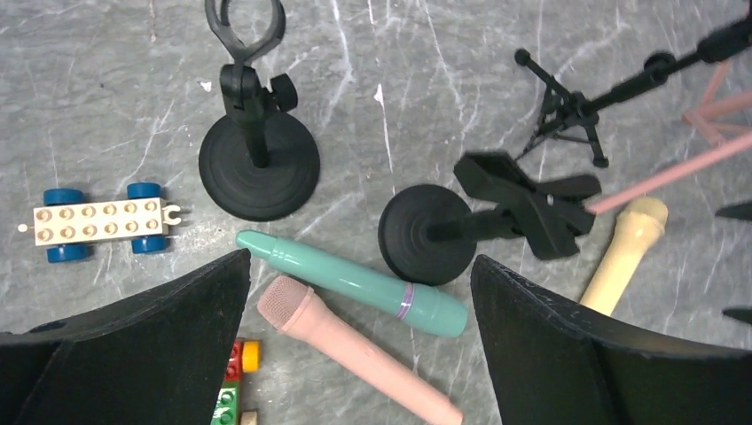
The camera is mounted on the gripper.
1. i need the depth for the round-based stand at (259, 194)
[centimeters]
36.3 cm
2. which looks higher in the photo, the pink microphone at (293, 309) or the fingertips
The fingertips
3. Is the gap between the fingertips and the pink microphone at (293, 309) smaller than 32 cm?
Yes
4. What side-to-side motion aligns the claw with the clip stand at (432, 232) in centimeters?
6.3 cm to the right
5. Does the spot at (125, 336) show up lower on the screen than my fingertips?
Yes
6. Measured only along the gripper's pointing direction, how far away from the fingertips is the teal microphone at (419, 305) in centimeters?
8.4 cm
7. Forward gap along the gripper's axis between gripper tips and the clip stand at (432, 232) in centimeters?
15.3 cm
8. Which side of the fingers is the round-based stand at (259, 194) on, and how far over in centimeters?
10.5 cm to the left
